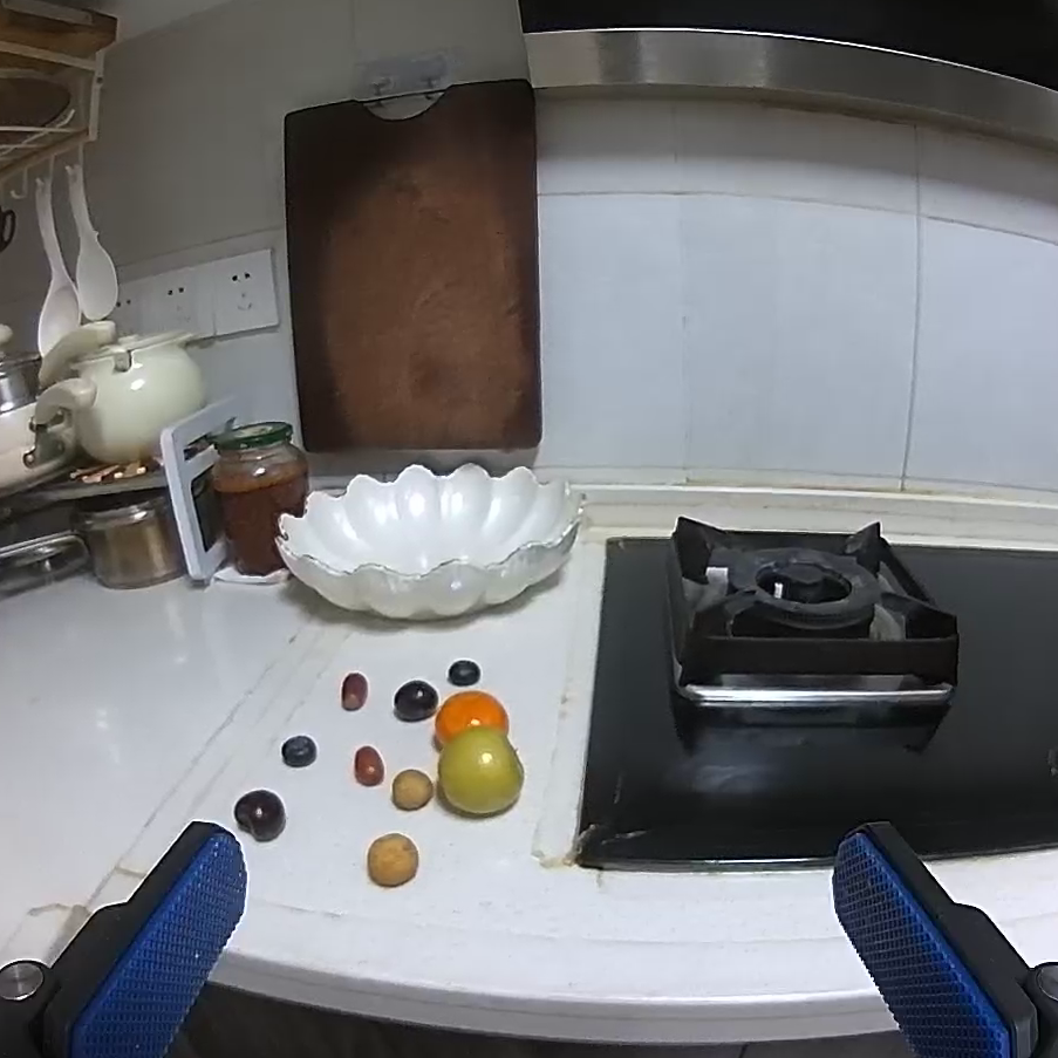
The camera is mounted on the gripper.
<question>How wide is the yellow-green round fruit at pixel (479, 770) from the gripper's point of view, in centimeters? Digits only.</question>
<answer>4.5</answer>
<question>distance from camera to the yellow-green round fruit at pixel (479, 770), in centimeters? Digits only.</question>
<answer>37.2</answer>
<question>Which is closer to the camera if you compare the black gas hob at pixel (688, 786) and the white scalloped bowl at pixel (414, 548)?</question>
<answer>black gas hob</answer>
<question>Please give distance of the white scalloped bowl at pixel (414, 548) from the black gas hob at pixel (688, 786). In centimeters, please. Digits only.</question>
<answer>42.3</answer>
